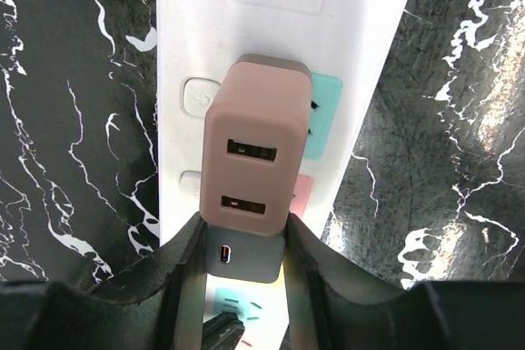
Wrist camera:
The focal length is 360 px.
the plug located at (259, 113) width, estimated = 2.8 cm
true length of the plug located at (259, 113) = 5.9 cm
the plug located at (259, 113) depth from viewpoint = 9.6 cm
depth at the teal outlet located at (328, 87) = 12.7 cm
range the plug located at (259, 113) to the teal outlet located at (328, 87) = 4.2 cm
